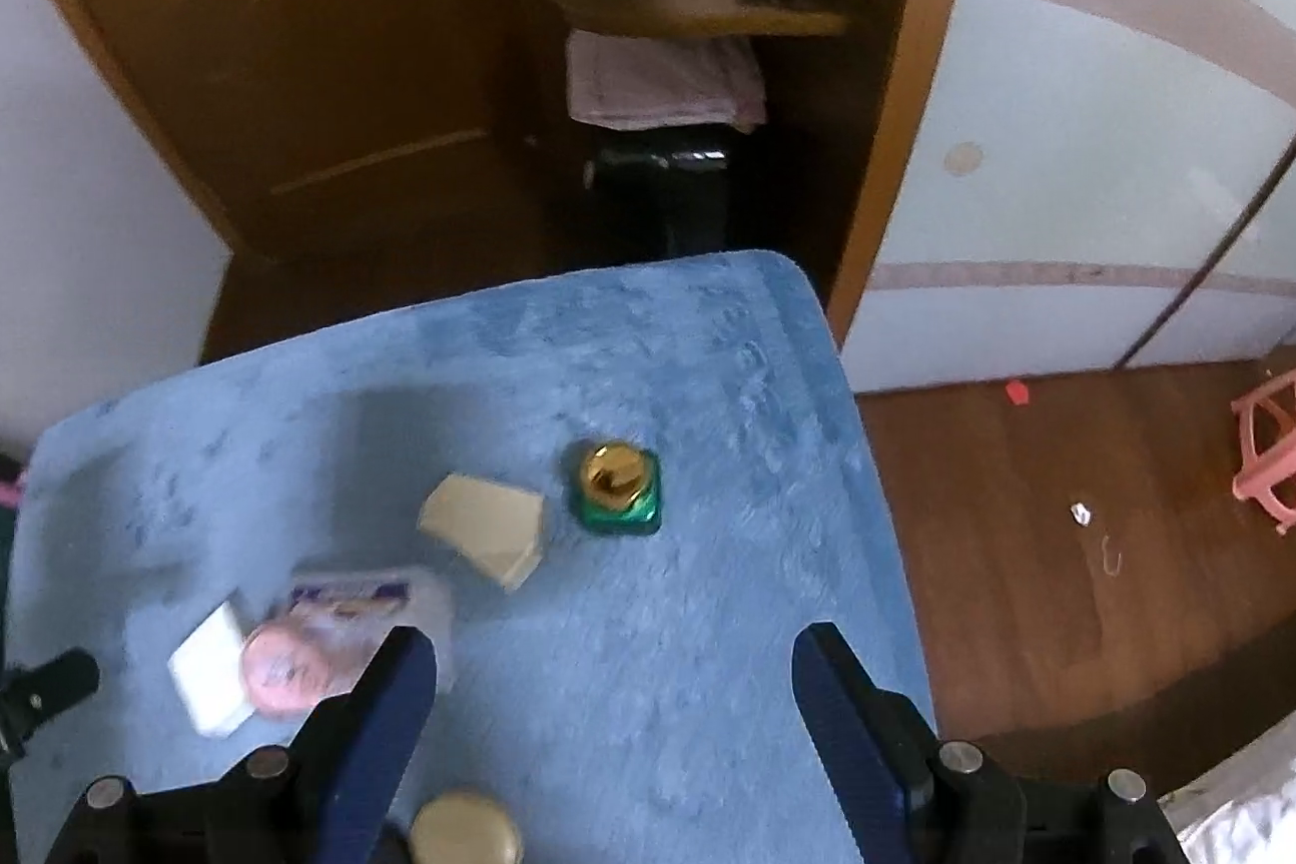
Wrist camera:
Operator: Could you tell me how far apart the brown door located at (x=255, y=15) and the block located at (x=488, y=526) really are?
Robot: ~112.2 cm
Operator: Hey, how wide's the block?
Robot: ~4.1 cm
Operator: The round tan lid and the brown door: which one is nearer to the camera?
Robot: The round tan lid
